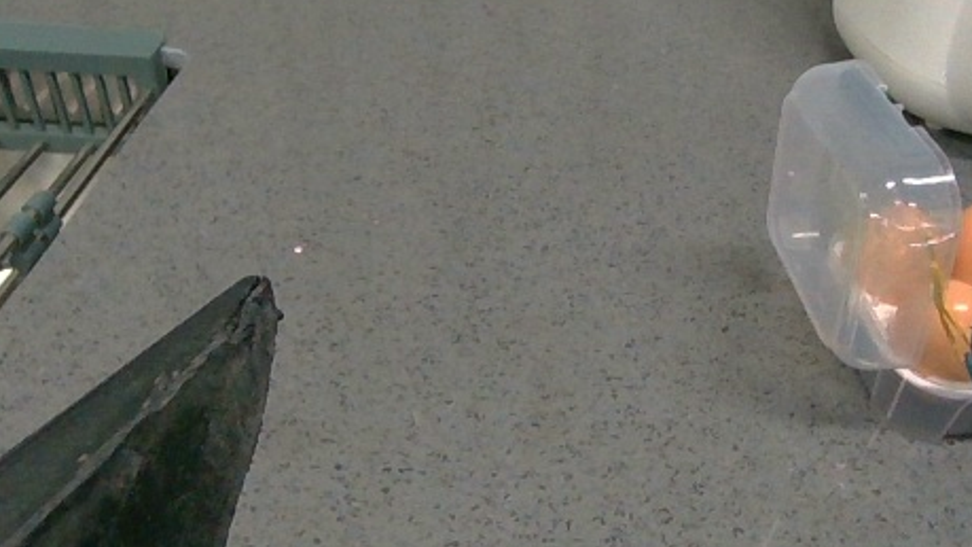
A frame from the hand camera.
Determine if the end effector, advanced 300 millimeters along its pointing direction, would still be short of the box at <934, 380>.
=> No.
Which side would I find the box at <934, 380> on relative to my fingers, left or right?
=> Right.
